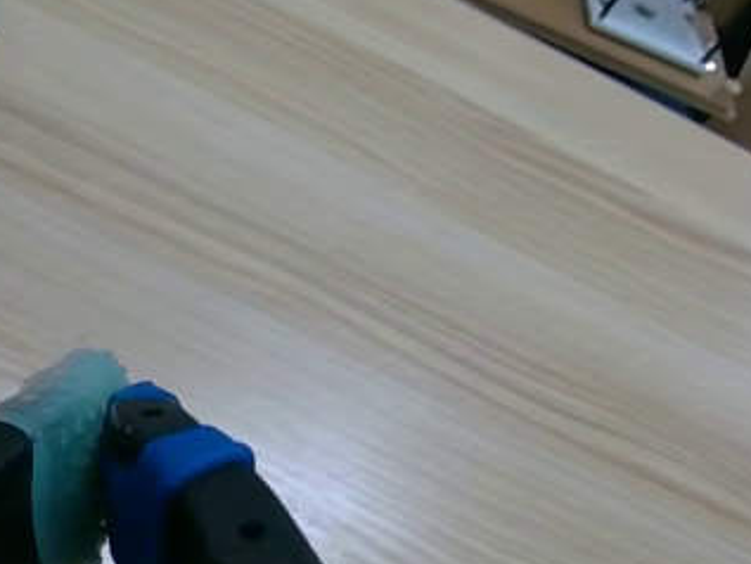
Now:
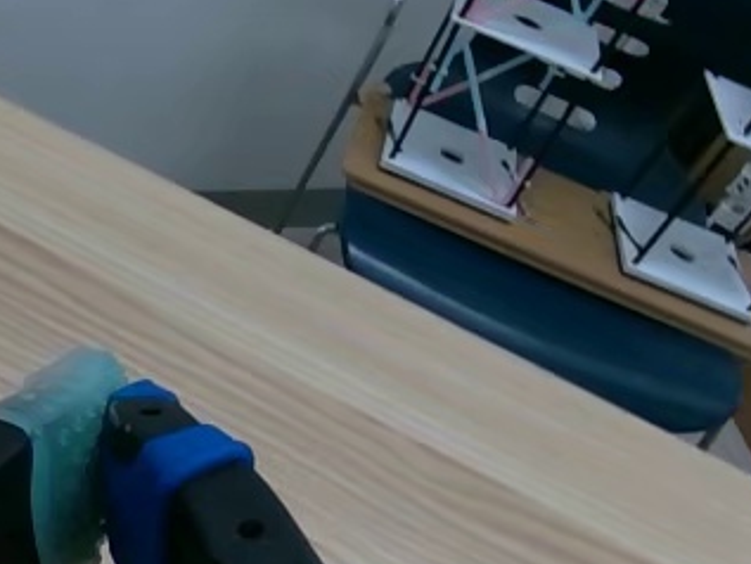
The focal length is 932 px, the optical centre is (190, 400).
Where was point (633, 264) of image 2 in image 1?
[598, 19]
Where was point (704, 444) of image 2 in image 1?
hidden
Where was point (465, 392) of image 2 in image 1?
[482, 56]
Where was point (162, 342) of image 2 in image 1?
[240, 7]
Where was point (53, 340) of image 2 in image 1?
[154, 1]
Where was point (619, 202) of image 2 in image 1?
out of view
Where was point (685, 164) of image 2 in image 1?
out of view
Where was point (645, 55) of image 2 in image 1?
out of view
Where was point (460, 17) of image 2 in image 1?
out of view
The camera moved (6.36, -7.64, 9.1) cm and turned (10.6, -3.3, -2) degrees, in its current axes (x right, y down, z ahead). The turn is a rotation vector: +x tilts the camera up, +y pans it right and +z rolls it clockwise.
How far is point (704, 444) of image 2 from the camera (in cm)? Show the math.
Match in image 1: hidden, so can't triangulate
Estimated depth ~ 101.1 cm
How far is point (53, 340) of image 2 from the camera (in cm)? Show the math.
Match in image 1: (154, 1)
Lens distortion: small
With the camera's turn undone = (154, 1) rotated by (-10.6, 3.3, 2) degrees = (219, 192)
Disparity in x = 219 - 53 = 166 px
Pixels from centre = 219 - 190 = 29 px
Depth = (focal length * move right - pixels from centre * move ahead) / disparity = (932 * 6.36 - 29 * 9.1) / 166 = (5927.52 - 263.9) / 166 = 5663.62 / 166 = 34.1 cm
